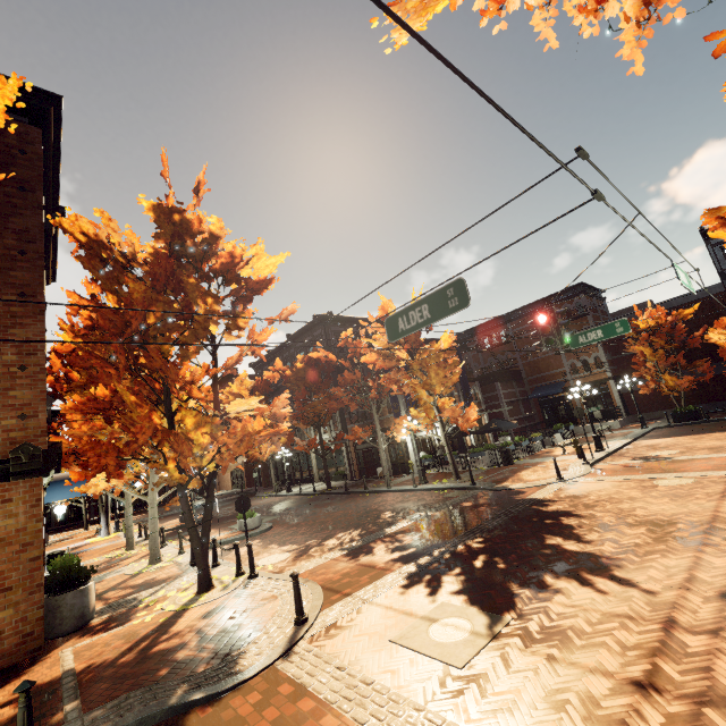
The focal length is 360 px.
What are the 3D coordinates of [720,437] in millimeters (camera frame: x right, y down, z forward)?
(16283, 3381, 16516)

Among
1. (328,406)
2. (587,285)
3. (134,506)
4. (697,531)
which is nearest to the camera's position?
(697,531)

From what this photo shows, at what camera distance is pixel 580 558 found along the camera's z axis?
704 cm

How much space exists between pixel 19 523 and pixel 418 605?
331 inches

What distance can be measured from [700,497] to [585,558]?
470cm

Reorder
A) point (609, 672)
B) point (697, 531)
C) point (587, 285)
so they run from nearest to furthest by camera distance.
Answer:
point (609, 672), point (697, 531), point (587, 285)

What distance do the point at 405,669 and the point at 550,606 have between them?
2.48 meters

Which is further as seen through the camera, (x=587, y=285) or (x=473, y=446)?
(x=587, y=285)

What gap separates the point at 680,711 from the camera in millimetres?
3398

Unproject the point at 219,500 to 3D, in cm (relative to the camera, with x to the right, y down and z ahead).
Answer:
(-1460, 1402, 3694)

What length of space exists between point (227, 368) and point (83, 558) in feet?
51.7

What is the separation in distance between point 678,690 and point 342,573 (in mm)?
6645

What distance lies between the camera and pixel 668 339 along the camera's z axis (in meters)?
24.1

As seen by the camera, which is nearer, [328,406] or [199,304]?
[199,304]

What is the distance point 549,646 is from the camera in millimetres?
4688

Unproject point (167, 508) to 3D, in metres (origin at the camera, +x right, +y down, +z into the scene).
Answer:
(-5.05, 3.76, 9.38)

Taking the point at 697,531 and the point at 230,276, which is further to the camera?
the point at 230,276

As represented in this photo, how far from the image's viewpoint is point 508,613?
564 centimetres

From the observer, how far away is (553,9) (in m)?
4.39

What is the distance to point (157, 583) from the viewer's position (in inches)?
427

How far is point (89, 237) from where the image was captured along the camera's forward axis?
9555mm

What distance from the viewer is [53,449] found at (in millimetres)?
8422

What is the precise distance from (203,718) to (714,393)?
1448 inches
